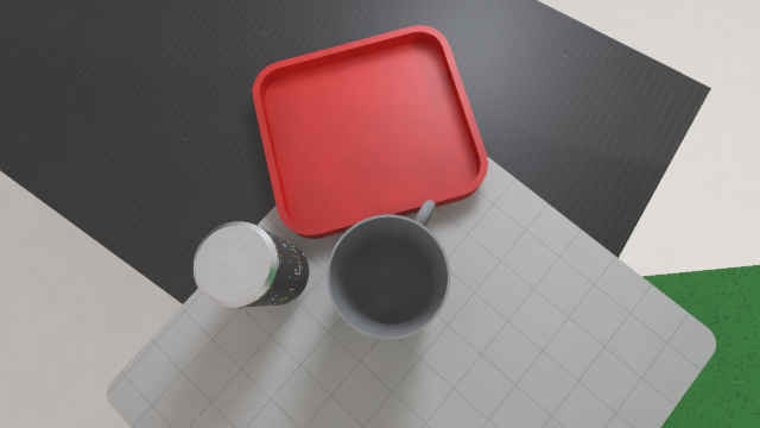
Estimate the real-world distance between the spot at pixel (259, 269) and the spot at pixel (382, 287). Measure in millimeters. ~147 millimeters.
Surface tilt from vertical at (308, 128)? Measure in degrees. ~90 deg.
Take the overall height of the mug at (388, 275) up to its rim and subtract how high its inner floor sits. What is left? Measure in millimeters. ~104 millimeters.
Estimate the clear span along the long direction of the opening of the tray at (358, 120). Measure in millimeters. ~206 millimeters.
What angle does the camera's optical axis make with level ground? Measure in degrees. ~78 deg.
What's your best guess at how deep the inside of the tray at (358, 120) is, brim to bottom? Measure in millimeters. ~18 millimeters.
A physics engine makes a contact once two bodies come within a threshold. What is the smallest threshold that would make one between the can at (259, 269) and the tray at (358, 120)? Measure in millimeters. ~12 millimeters.
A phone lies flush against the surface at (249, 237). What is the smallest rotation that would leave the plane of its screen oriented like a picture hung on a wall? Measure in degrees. ~89 deg.
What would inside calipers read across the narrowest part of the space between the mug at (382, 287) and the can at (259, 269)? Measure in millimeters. ~37 millimeters.
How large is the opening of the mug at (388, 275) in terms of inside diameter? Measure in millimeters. ~92 millimeters.
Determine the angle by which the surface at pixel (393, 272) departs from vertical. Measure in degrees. ~90 deg.
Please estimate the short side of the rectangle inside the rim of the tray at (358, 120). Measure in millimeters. ~184 millimeters.
